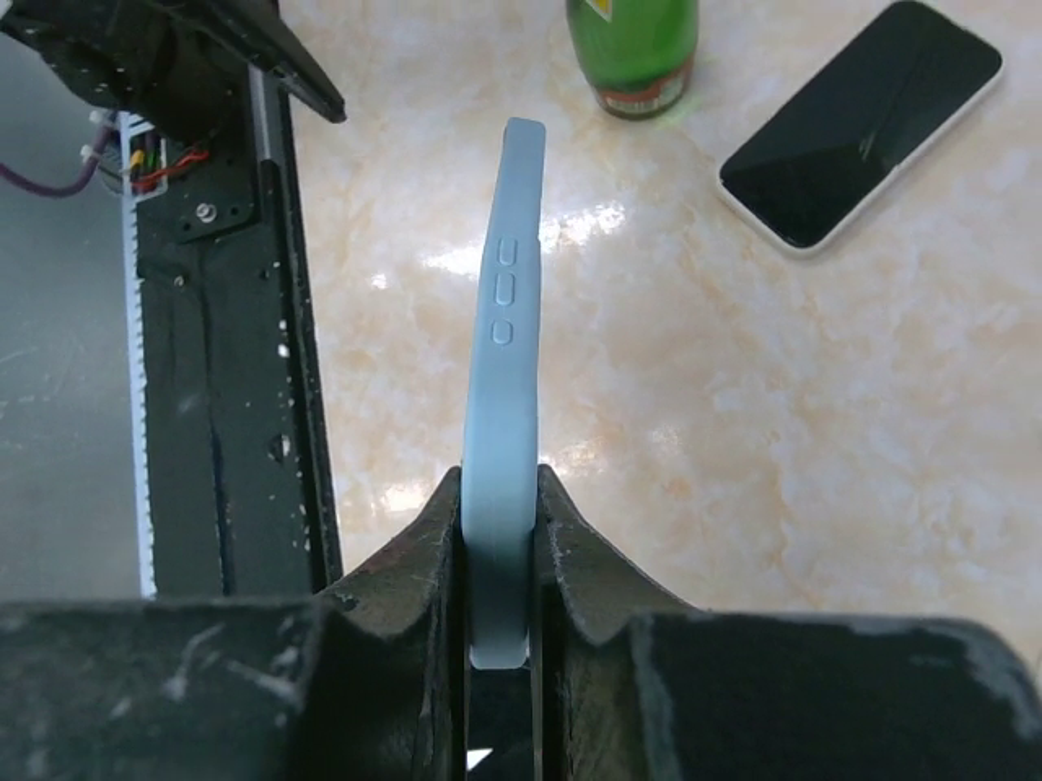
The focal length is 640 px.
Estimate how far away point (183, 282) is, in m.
0.452
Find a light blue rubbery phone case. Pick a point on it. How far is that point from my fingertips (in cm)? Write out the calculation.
Where the fingertips would meet: pixel (504, 482), depth ~ 14.9 cm
Light blue rubbery phone case: pixel (500, 440), depth ~ 10.8 cm
Forward = object depth - fingertip depth = 10.8 - 14.9 = -4.1 cm
Right of the fingertips ~ 0.0 cm
Down from the fingertips ~ -1.3 cm
Straight-line distance = sqrt(forward**2 + right**2 + down**2) = sqrt((-4.1)**2 + 0.0**2 + (-1.3)**2) = 4.3 cm
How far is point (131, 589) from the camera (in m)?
0.426
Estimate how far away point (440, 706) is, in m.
0.078
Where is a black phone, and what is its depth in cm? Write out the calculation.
Pixel: (914, 72)
Edges: (814, 75), (900, 166)
Size in pixels = sqrt((900 - 814)**2 + (166 - 75)**2) = 125 px
Real size ~ 7.1 cm
Distance from the camera = focal length * real size / size in pixels = 640 * 7.1 / 125 = 36.4 cm
